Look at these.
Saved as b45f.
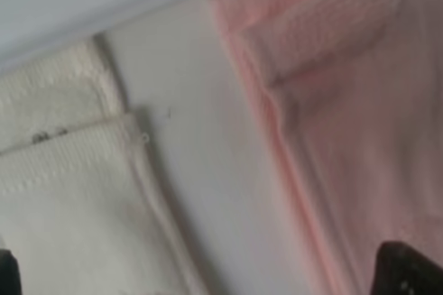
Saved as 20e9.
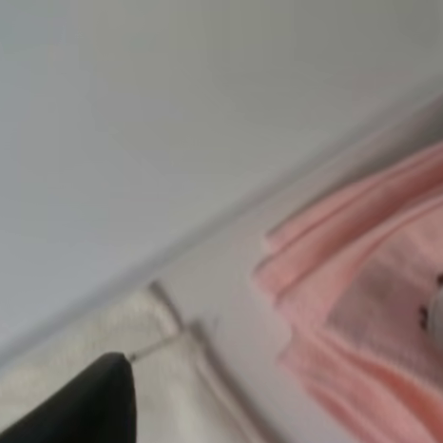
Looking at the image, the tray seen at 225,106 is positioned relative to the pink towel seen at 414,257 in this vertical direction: up.
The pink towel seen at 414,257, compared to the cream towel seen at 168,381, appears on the right side in the image.
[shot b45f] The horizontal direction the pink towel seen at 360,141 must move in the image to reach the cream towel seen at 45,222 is left.
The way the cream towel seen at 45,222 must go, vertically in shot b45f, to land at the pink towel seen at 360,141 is up.
